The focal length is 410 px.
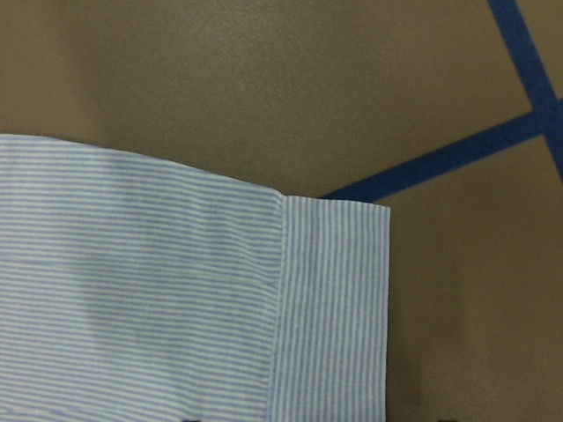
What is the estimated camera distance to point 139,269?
0.17 meters

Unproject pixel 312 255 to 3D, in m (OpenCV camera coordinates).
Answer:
(0.012, 0.018, 0.161)

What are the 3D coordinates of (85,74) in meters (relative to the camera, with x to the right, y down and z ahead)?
(-0.084, -0.059, 0.175)

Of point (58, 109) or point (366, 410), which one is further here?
point (58, 109)

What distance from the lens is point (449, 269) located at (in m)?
0.16

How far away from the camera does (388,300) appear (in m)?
0.17

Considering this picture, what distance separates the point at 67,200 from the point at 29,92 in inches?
2.03

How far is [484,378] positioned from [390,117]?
0.11 m

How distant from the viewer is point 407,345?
0.17 meters

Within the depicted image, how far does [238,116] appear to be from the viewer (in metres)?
0.17

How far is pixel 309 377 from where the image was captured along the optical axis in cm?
15.9

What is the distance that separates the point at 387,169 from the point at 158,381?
0.13 meters

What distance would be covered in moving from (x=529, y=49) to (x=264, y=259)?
134mm

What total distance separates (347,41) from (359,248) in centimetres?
8.4

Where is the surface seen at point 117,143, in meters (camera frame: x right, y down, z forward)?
(-0.070, -0.029, 0.174)

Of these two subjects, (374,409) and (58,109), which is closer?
(374,409)

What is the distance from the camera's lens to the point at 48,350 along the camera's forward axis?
0.17 meters

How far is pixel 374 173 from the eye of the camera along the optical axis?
165 mm

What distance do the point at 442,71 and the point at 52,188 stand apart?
0.551ft

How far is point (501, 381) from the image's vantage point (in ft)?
0.53
